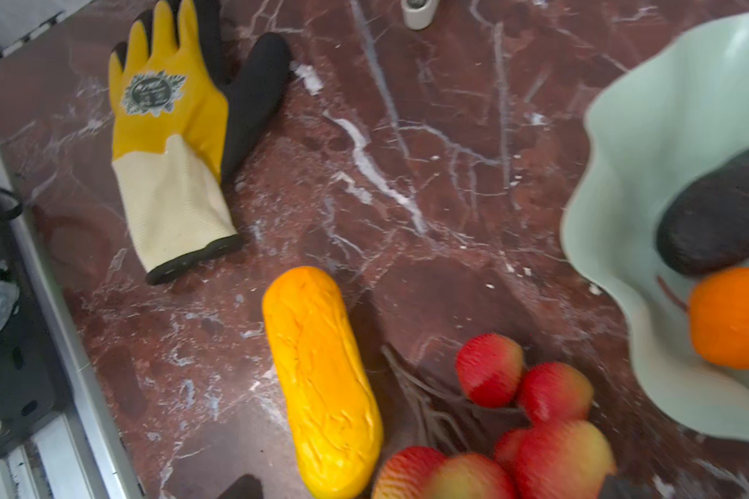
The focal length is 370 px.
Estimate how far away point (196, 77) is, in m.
0.267
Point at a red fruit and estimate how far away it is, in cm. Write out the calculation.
Pixel: (489, 359)
Edges: (476, 402), (499, 335)
Span in pixels = √((499 - 476)² + (402 - 335)²) = 71 px
Actual span ≈ 3.5 cm
Distance from the camera = focal length × actual span / span in pixels = 370 × 3.5 / 71 = 18.2 cm
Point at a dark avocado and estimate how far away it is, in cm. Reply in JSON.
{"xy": [729, 215], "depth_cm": 18.7}
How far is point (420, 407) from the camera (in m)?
0.205
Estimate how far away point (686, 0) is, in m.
0.285
